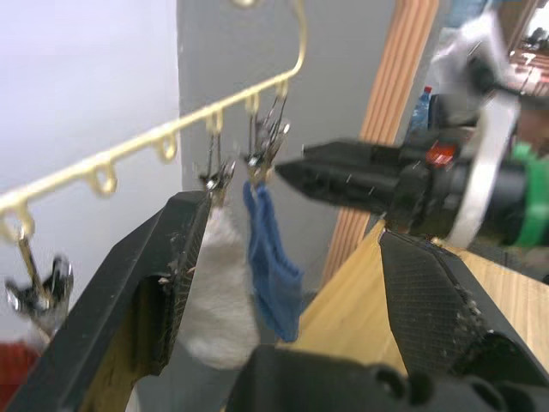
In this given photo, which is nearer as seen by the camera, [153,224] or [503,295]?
[153,224]

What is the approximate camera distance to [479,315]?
0.06 meters

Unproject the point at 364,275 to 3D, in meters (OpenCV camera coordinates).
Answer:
(0.127, 0.097, 0.476)

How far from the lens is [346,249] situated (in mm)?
566

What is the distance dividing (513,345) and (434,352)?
1.6 centimetres

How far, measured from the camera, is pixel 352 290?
456 mm

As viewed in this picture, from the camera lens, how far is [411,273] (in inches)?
3.40

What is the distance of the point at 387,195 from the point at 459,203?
0.115 feet

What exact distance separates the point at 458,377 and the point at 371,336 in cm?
35.8

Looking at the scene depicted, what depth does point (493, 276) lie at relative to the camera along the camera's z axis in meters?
0.44

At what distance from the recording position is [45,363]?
0.06m

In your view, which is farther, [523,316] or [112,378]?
[523,316]

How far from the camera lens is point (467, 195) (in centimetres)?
16.3

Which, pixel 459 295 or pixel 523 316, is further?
pixel 523 316

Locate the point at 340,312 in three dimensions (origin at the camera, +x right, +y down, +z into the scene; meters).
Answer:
(0.085, 0.136, 0.428)

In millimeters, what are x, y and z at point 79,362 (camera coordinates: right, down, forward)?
(-33, 26, 56)

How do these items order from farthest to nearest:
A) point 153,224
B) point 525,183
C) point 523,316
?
point 523,316 → point 525,183 → point 153,224

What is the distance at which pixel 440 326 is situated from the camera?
7.1cm

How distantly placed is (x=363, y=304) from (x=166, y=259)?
40.9 centimetres

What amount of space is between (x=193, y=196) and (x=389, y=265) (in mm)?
61

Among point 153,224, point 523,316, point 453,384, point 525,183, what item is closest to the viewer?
point 453,384

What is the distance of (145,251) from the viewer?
68mm
